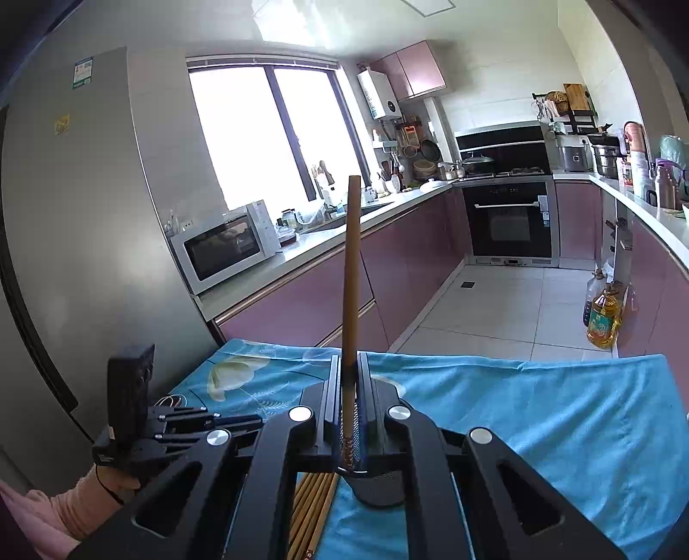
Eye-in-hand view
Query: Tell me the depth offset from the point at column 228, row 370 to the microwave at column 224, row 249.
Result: 0.41 m.
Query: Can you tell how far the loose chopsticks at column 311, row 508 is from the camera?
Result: 0.22 m.
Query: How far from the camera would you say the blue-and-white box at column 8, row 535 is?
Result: I can't tell, because I don't see any blue-and-white box.
